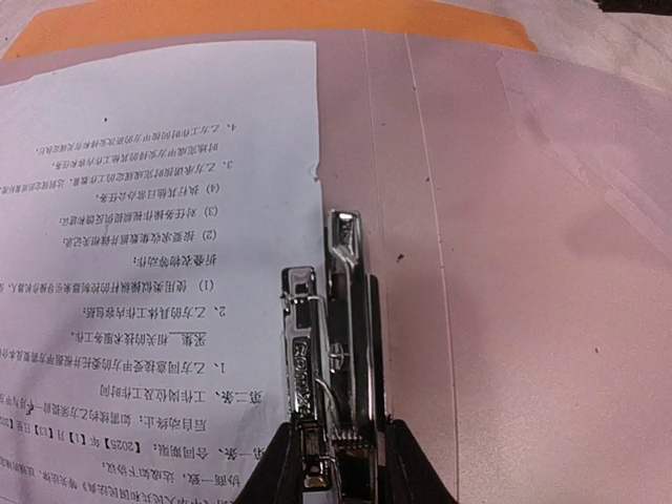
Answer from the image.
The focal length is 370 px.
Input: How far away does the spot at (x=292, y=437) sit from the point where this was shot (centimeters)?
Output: 8.4 cm.
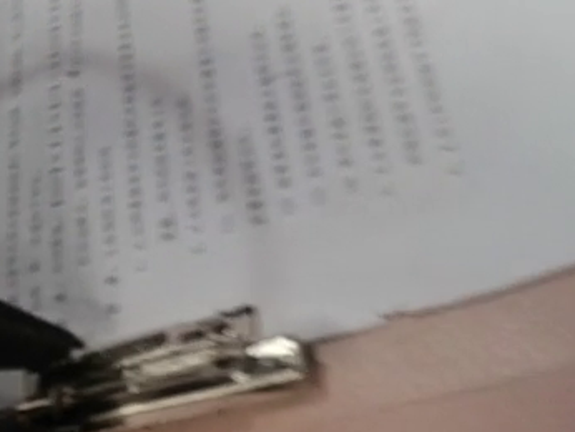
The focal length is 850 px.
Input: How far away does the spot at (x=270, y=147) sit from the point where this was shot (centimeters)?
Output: 23.0 cm.
